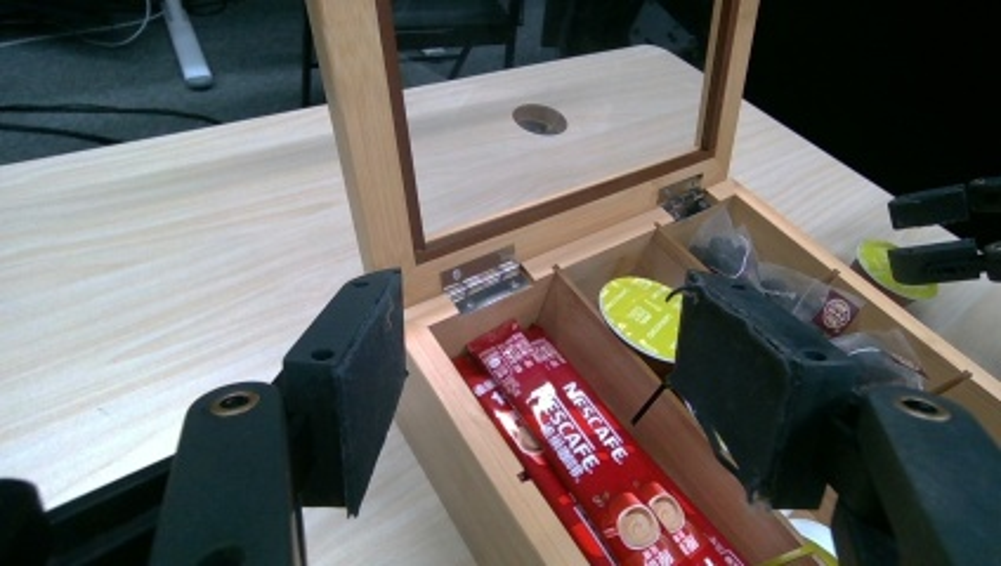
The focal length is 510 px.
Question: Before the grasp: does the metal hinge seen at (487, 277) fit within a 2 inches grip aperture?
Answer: Yes

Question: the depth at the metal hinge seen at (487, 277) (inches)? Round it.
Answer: 9

